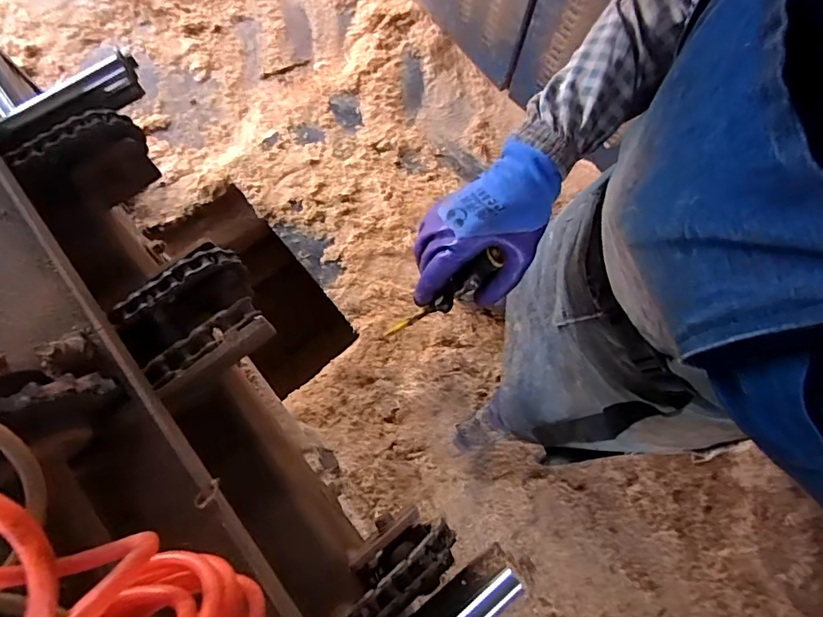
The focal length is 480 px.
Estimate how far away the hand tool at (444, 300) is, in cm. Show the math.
Opposite edges: (388, 336), (496, 247)
True size parallel to the image plane ≈ 12.9 cm
Size in the image = √((496 − 388)² + (336 − 247)²) = 140 px
Depth = focal length × true size ÷ size in the image = 480 × 12.9 ÷ 140 = 44.2 cm
